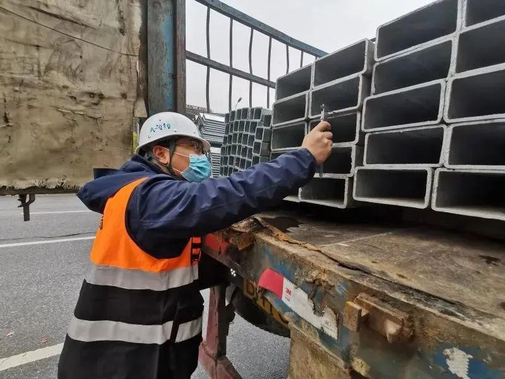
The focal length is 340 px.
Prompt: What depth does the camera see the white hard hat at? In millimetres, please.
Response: 1108 mm.

